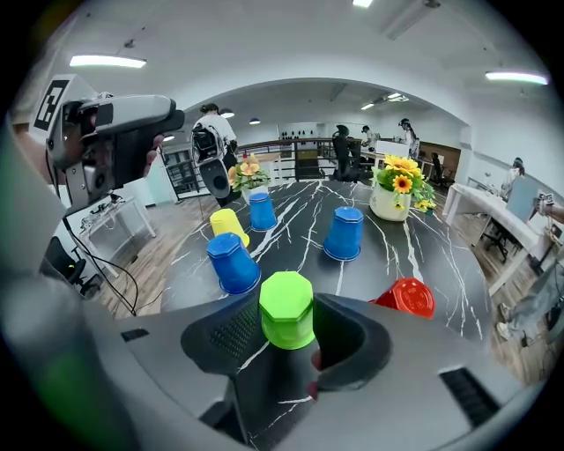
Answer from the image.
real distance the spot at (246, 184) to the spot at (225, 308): 0.36 m.
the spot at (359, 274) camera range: 0.20 m.
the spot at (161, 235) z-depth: 1.80 m.
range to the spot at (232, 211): 0.25 m.
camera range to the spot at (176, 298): 0.18 m.
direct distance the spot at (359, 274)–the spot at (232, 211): 0.26 m.
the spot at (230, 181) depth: 0.38 m.
